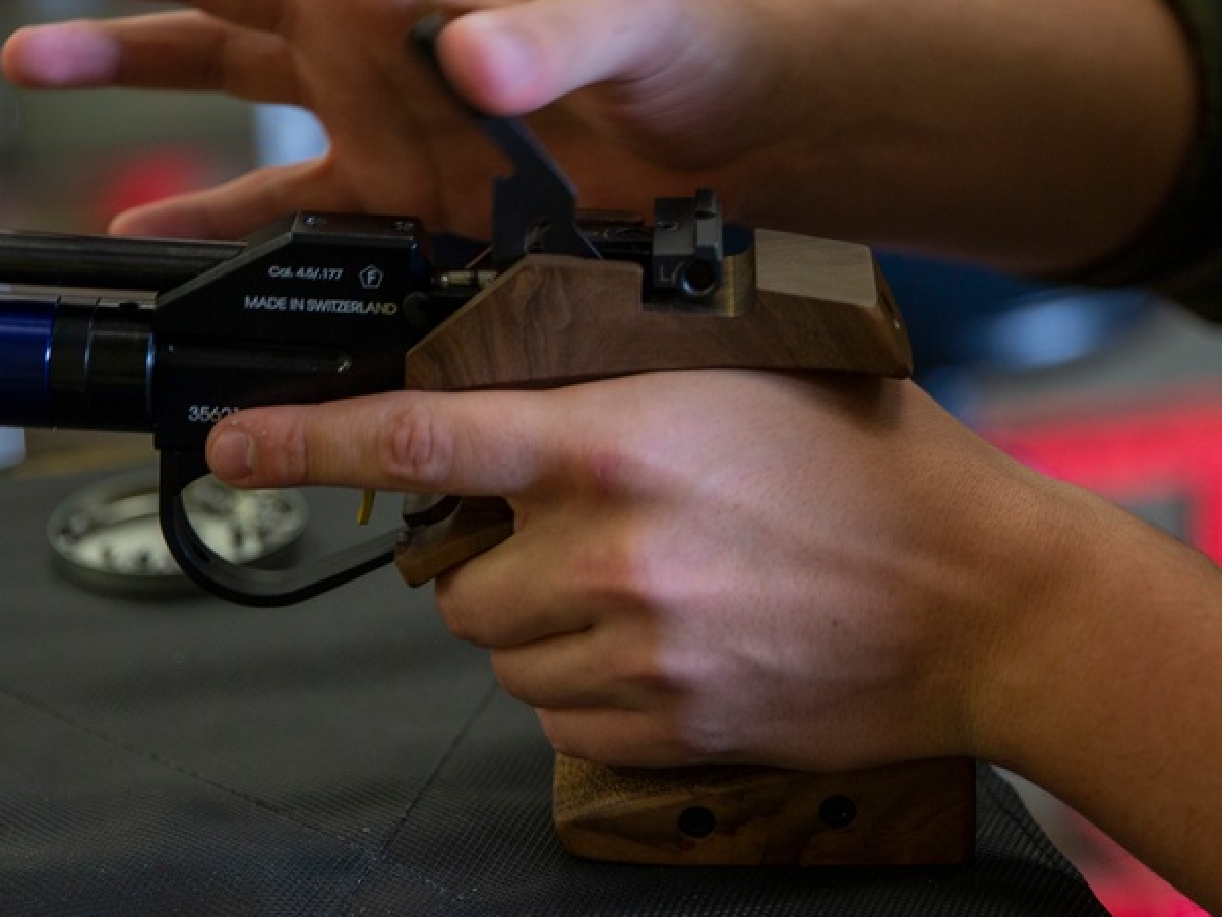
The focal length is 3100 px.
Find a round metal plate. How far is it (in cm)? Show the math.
Location: (137, 541)
Endpoints: (51, 545), (310, 515)
Size in pixels = √((310 − 51)² + (545 − 515)²) = 261 px
Physical size ≈ 6.6 cm
Distance = focal length × physical size ÷ size in pixels = 3100 × 6.6 ÷ 261 = 78.4 cm
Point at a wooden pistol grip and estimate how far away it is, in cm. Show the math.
Location: (635, 336)
Endpoints: (617, 263), (787, 861)
Size in pixels = √((787 − 617)² + (861 − 263)²) = 622 px
Physical size ≈ 13.0 cm
Distance = focal length × physical size ÷ size in pixels = 3100 × 13.0 ÷ 622 = 64.8 cm
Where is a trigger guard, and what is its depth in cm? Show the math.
Location: (249, 574)
Endpoints: (157, 515), (385, 566)
Size in pixels = √((385 − 157)² + (566 − 515)²) = 234 px
Physical size ≈ 5.2 cm
Distance = focal length × physical size ÷ size in pixels = 3100 × 5.2 ÷ 234 = 68.9 cm
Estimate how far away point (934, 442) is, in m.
0.663
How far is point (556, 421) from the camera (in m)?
0.636
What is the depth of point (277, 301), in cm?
65.6
